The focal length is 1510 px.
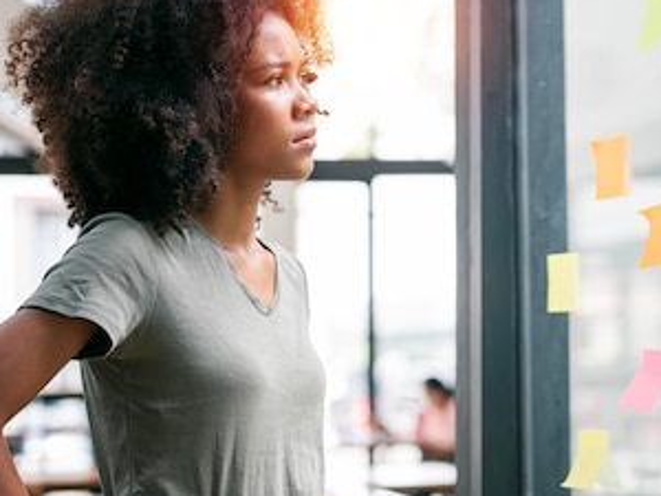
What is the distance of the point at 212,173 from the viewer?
1329 millimetres

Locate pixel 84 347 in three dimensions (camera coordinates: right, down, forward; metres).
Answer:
(-0.19, 0.08, 1.20)

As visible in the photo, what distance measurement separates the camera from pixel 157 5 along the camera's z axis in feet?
4.44

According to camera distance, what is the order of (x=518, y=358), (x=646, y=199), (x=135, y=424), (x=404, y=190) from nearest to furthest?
(x=135, y=424) < (x=646, y=199) < (x=518, y=358) < (x=404, y=190)

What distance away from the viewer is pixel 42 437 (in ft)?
23.9

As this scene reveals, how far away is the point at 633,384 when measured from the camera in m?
2.10

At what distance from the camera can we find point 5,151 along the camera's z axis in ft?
29.2

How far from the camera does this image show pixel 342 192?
6892 millimetres

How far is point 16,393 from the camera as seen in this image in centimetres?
119

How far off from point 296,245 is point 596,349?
4.46 meters

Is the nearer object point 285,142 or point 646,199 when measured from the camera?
point 285,142

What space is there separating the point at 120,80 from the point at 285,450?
14.0 inches

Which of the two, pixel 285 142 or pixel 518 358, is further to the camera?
pixel 518 358

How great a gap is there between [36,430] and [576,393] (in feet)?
17.6

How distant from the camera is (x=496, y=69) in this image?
244 centimetres

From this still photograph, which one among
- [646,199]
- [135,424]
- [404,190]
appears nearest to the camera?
[135,424]

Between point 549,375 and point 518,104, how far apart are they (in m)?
0.44

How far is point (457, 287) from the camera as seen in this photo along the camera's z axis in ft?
8.34

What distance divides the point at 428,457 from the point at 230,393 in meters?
4.70

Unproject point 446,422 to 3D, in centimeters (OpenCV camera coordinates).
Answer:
(45, 68, 586)

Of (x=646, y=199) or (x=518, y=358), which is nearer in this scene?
(x=646, y=199)

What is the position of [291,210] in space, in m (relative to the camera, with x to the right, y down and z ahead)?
(-0.17, -0.16, 6.68)

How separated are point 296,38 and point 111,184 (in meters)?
0.23
